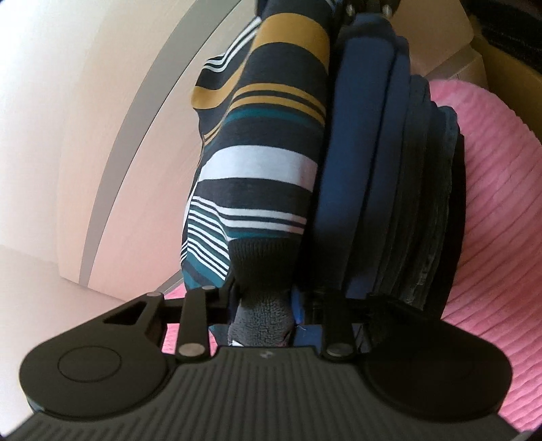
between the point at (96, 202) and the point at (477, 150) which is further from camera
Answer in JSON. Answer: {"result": "point at (96, 202)"}
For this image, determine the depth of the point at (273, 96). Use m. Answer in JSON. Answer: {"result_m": 0.122}
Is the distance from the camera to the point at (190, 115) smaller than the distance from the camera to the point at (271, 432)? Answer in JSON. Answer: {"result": false}
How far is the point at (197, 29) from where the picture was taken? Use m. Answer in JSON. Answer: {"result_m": 0.266}
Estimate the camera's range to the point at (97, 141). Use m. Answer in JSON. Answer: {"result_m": 0.383}
